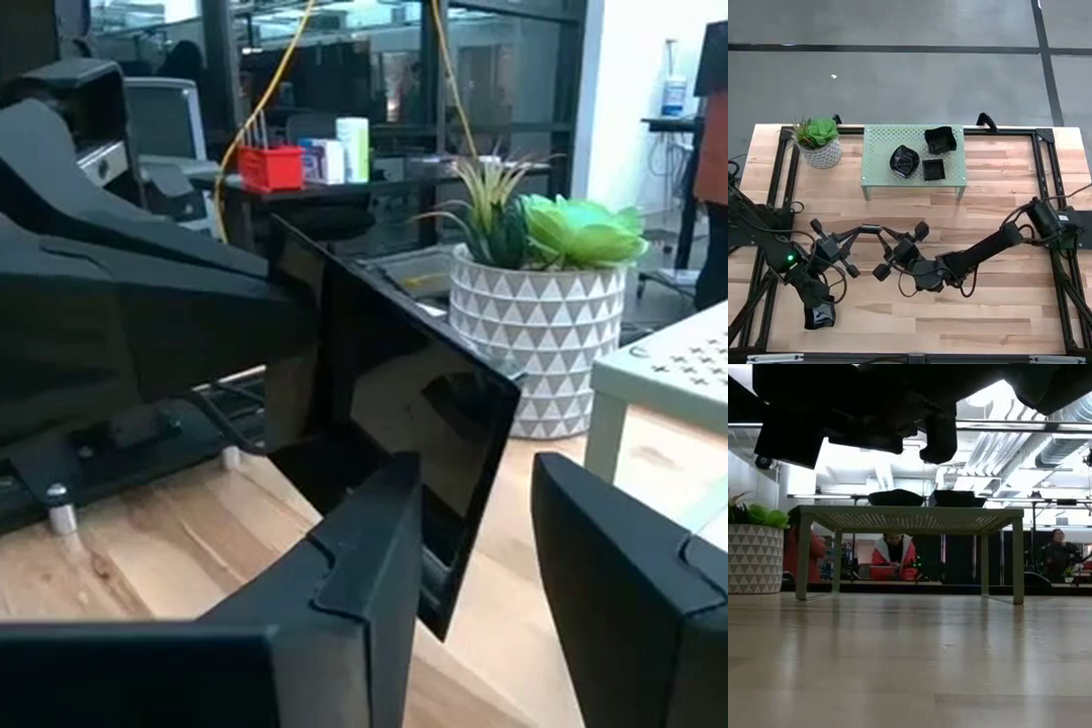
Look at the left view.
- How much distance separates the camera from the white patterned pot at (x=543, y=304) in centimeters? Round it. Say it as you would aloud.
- forty-three centimetres
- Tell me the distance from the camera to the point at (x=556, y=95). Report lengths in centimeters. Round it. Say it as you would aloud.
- four hundred thirty-six centimetres
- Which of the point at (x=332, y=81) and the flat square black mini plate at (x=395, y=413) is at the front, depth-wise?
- the flat square black mini plate at (x=395, y=413)
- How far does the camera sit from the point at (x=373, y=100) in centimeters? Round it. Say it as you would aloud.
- three hundred sixty-eight centimetres
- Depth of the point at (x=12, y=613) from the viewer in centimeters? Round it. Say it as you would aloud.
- thirty-three centimetres
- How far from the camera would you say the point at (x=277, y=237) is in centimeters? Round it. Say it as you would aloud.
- thirteen centimetres
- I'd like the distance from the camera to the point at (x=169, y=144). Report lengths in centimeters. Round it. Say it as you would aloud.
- two hundred ninety-seven centimetres
